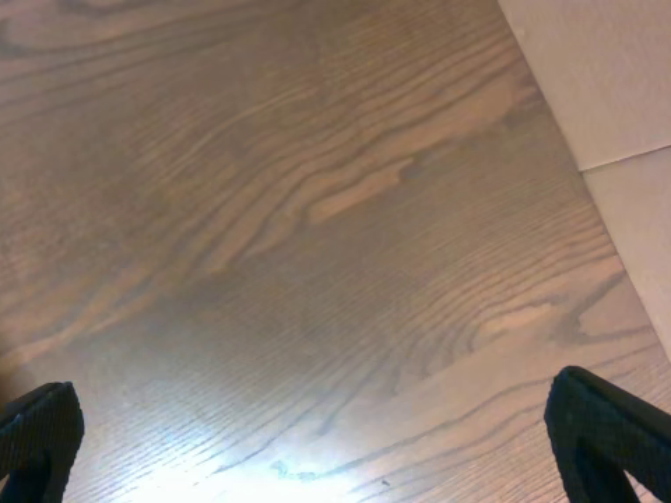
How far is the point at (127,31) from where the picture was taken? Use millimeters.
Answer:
399 mm
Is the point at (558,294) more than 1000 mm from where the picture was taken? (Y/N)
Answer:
N
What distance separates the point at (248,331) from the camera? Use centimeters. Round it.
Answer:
41 cm
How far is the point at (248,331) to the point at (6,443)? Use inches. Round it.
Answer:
14 in
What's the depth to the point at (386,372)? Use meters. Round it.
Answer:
0.44 m
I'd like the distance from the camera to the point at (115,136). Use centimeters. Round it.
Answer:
39 cm
